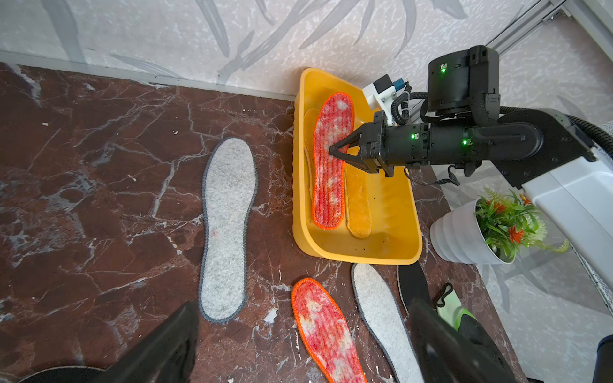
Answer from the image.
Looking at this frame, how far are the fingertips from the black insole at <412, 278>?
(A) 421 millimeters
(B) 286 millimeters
A
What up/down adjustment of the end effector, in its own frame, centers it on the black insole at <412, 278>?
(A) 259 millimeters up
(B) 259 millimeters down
B
